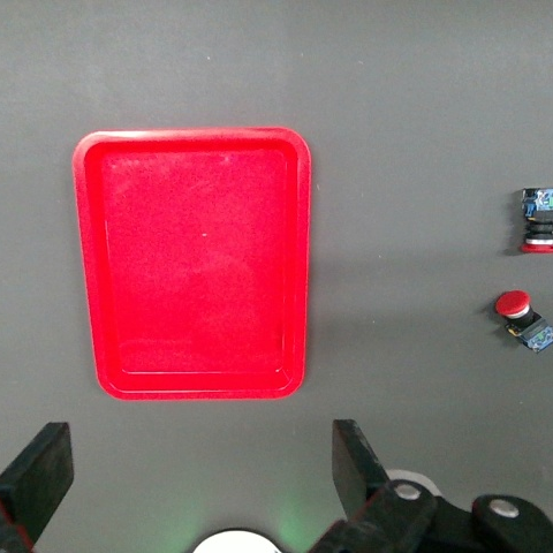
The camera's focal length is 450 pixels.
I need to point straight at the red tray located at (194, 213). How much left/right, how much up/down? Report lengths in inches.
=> Approximately 1.4 in to the left and 4.3 in up.
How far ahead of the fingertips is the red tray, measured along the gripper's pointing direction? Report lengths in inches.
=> Around 15.2 in to go.
